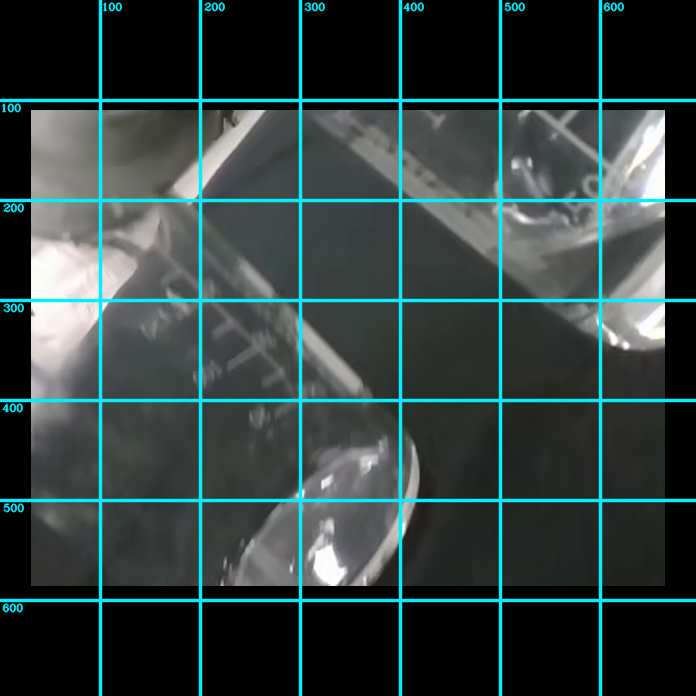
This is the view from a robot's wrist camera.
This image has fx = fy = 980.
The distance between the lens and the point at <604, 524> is 0.161 m.
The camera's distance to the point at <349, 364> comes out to 0.277 m.
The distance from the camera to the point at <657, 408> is 0.173 m.
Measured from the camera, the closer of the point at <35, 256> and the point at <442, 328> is the point at <35, 256>.
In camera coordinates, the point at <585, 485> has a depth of 0.171 m.
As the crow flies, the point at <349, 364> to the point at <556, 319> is 0.076 m.
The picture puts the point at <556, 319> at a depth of 0.218 m.
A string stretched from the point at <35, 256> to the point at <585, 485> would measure 0.102 m.
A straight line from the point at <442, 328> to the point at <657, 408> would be 0.087 m long.
